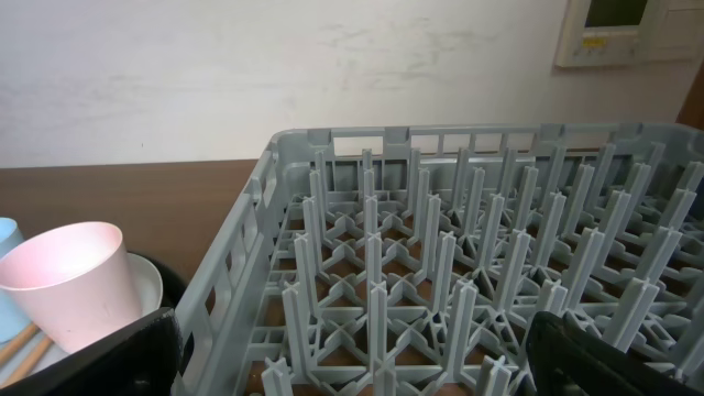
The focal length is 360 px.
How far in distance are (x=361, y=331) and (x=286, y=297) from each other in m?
0.097

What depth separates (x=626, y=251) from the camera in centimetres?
36.0

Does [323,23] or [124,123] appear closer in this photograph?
[323,23]

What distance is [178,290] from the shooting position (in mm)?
328

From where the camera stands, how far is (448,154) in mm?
464

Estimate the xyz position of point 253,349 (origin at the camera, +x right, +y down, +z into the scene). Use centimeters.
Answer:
(-7.1, 11.4, 26.6)

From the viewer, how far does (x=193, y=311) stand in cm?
19.5

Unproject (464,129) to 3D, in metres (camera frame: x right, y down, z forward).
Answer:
(0.141, -0.083, 0.435)

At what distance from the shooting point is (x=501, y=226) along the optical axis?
0.397 m

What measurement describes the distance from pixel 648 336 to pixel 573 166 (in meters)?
0.239

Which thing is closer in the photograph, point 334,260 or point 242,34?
point 334,260

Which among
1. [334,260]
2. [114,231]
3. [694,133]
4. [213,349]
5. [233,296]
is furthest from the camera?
[694,133]

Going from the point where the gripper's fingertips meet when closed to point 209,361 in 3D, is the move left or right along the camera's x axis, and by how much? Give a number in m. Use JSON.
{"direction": "left", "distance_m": 0.082}

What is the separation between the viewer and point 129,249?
1.360 ft

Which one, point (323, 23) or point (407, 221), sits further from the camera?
point (323, 23)

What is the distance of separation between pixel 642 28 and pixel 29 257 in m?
0.794

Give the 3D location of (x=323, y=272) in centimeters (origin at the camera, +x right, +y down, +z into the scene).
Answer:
(-2.4, 7.2, 34.3)

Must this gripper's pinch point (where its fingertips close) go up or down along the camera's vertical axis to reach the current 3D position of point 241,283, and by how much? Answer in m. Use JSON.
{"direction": "down", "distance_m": 0.029}

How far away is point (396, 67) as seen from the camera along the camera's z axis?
56.1cm

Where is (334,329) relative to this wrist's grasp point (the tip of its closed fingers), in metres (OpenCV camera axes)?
(-0.011, 0.067, 0.181)

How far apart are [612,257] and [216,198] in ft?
1.584

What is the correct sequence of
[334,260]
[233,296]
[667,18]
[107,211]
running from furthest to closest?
1. [667,18]
2. [107,211]
3. [334,260]
4. [233,296]

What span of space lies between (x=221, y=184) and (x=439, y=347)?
41.1cm

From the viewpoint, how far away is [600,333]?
26.6 cm

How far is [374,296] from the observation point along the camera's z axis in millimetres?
212

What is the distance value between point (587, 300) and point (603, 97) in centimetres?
44.2

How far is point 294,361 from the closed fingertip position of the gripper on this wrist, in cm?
17.0
